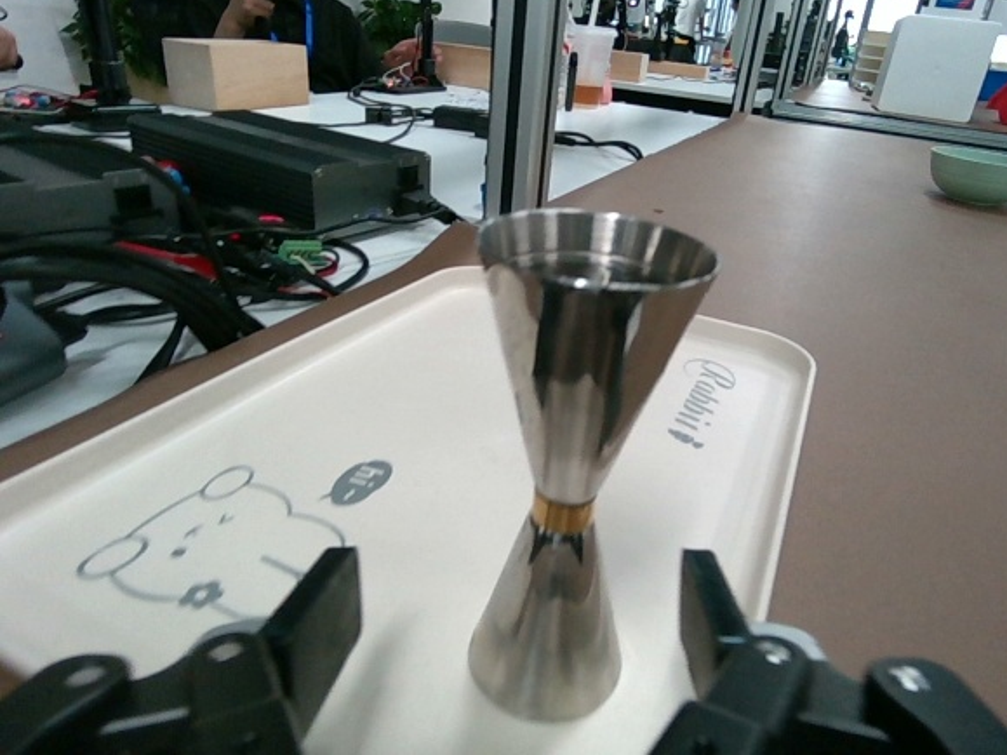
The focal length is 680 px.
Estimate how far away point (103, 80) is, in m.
0.846
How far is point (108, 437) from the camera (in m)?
0.230
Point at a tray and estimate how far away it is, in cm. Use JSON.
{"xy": [731, 388], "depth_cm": 33.1}
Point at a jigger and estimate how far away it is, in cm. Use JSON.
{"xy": [583, 444], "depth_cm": 13.4}
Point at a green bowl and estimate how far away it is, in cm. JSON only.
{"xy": [988, 174], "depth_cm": 83.5}
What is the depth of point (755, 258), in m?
0.549
